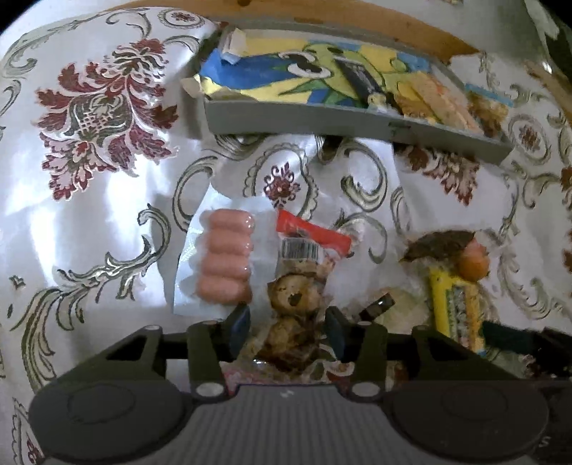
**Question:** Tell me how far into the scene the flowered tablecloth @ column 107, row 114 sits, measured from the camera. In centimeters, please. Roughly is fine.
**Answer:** 17 cm.

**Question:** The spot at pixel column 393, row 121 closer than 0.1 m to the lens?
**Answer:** No.

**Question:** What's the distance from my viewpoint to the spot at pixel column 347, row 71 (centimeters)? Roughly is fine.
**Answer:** 28 cm.

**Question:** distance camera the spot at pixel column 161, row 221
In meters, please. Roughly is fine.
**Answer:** 0.18 m.

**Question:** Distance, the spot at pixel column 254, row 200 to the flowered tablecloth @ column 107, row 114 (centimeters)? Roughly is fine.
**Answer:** 16 cm.

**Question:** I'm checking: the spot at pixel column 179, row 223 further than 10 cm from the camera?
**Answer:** Yes.

